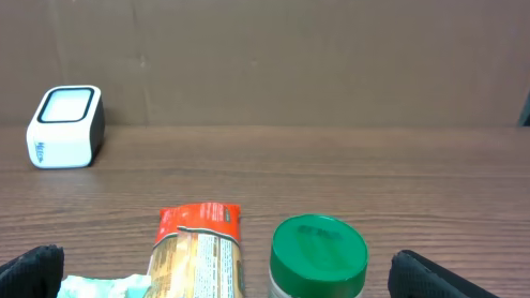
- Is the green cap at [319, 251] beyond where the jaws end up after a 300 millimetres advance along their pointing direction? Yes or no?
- no
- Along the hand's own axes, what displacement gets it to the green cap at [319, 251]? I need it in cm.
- It's 6.3 centimetres to the right, 9.6 centimetres down and 11.1 centimetres forward.
